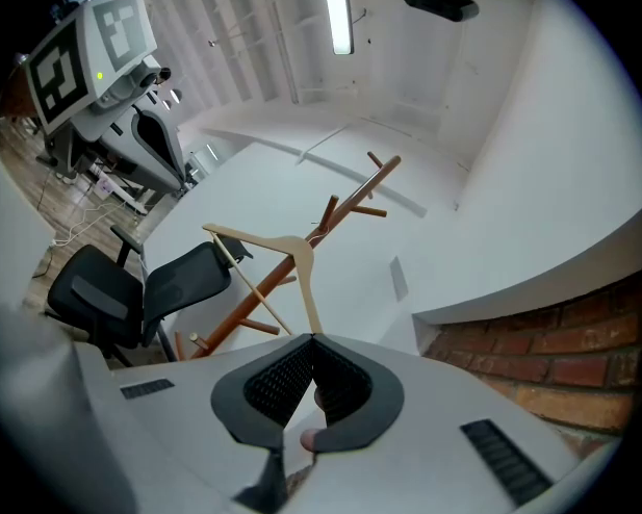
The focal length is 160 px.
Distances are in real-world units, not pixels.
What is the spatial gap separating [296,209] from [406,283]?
882 millimetres

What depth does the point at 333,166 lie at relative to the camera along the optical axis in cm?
127.8

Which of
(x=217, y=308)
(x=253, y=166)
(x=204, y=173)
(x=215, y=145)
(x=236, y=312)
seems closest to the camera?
(x=236, y=312)

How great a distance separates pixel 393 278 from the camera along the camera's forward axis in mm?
856

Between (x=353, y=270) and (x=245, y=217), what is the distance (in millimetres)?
924

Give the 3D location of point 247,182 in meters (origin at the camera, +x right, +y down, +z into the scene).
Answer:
(-0.711, -0.716, 1.344)

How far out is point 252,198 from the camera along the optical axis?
1.246 meters

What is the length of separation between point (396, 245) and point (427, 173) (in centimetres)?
78.6

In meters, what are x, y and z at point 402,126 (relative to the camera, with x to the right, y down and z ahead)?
(0.928, -1.483, 1.358)

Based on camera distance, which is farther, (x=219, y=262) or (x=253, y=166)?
(x=253, y=166)

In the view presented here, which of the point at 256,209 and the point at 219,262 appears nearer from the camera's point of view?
the point at 219,262

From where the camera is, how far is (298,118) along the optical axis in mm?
1702

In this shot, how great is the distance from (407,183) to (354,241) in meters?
0.681

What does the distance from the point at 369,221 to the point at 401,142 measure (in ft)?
3.504

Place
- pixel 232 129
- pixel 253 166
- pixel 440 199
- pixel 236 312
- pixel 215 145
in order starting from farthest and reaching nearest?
1. pixel 215 145
2. pixel 232 129
3. pixel 253 166
4. pixel 440 199
5. pixel 236 312

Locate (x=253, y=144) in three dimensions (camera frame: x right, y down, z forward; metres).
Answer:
(-0.867, -1.448, 1.660)

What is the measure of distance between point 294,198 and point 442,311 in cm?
116.4

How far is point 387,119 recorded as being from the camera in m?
1.435

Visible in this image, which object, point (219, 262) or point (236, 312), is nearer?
point (236, 312)

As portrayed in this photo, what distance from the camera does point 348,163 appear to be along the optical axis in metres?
1.223

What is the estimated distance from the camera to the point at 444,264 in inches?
25.15

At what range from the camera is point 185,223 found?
125.1 centimetres

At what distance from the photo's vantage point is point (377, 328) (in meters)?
0.764
